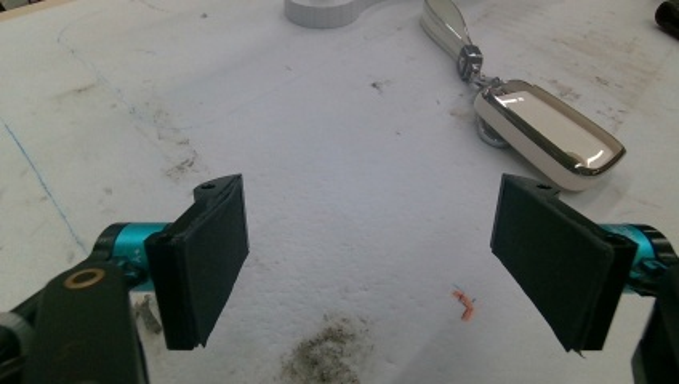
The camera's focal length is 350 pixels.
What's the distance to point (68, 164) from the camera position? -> Looks like 0.171m.
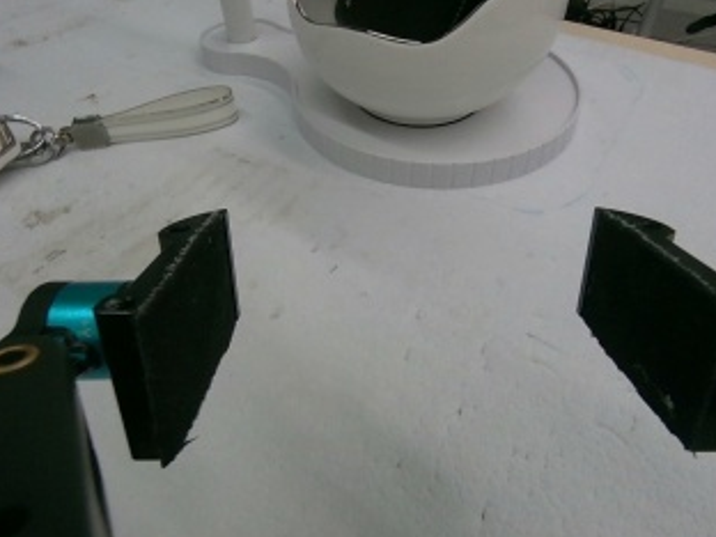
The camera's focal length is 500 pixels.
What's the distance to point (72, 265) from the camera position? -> Looks like 0.221m.
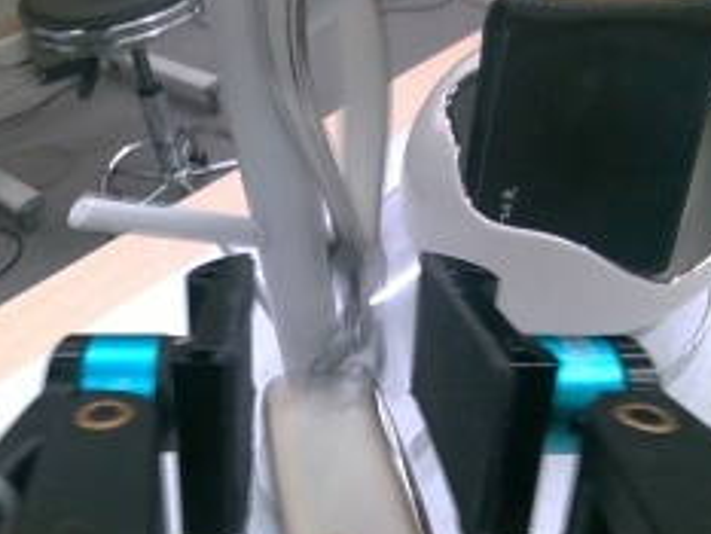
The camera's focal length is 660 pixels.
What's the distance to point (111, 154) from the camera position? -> Looks like 1.590m.
